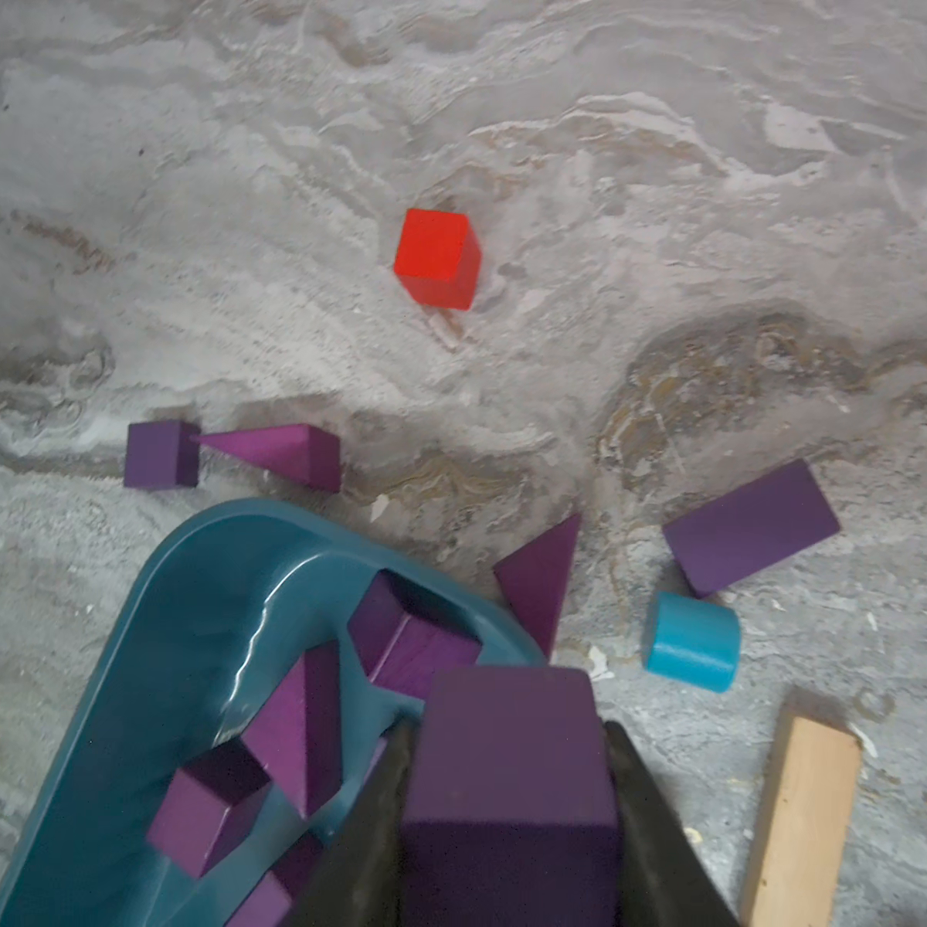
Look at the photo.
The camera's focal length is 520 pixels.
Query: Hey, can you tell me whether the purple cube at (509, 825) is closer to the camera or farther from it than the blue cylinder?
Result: closer
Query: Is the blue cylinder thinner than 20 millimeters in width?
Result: No.
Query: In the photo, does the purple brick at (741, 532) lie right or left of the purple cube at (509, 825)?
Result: right
